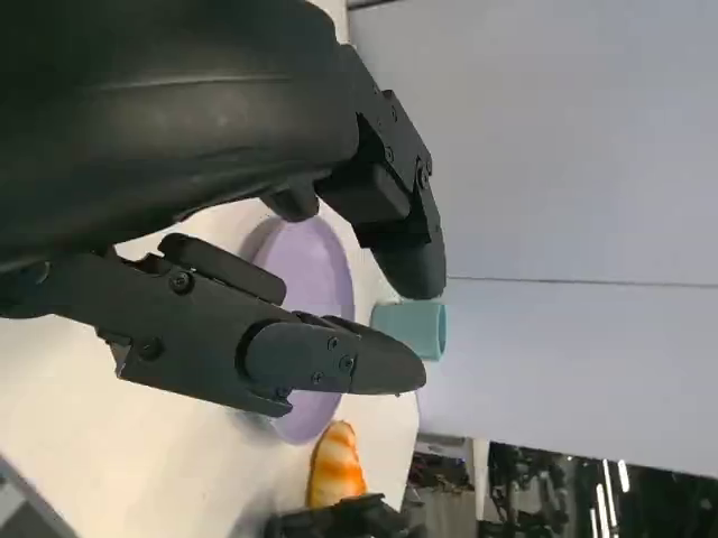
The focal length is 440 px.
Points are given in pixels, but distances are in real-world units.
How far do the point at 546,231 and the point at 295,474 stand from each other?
44.0 centimetres

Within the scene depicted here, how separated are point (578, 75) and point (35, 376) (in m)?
0.552

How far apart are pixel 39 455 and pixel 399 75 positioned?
53.1 centimetres

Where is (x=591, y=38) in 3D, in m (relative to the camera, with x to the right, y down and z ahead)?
(0.240, -0.247, 0.462)

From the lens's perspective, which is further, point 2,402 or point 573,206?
point 573,206

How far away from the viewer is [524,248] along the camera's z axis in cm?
62.6

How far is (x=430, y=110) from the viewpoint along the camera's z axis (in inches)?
22.54

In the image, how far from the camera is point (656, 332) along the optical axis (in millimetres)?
619

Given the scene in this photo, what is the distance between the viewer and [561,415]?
75.3cm

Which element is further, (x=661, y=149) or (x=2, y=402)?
(x=661, y=149)

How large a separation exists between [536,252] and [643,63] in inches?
10.20

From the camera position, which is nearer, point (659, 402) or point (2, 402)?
point (2, 402)

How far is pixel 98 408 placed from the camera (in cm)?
22.4

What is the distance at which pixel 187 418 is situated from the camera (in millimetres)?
287

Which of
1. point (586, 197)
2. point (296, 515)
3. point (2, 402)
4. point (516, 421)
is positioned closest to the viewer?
point (2, 402)

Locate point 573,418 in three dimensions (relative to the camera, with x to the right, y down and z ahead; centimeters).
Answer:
(35.4, 25.2, 74.5)

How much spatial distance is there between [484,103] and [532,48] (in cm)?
7.9

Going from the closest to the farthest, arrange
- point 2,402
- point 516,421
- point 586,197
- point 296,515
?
point 2,402, point 296,515, point 586,197, point 516,421

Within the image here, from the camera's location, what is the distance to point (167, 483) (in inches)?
10.59

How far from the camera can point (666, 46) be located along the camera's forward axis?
0.442 meters

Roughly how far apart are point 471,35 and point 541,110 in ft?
0.393

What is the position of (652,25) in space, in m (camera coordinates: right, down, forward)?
(0.287, -0.247, 0.436)

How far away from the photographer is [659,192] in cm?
52.5
